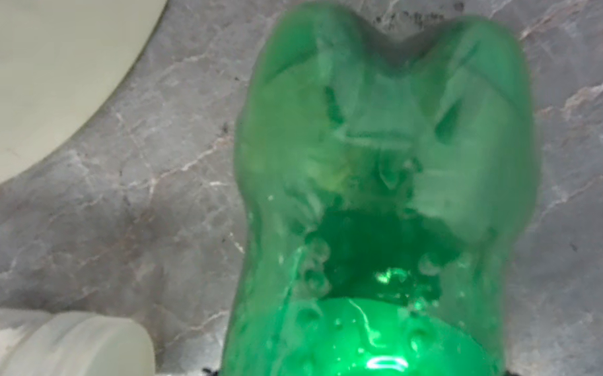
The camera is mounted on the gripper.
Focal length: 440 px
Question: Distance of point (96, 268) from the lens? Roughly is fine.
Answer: 152 mm.

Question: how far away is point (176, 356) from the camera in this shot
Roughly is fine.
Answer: 149 mm.

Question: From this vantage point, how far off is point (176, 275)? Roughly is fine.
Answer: 145 mm.

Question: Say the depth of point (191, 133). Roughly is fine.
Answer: 138 mm.

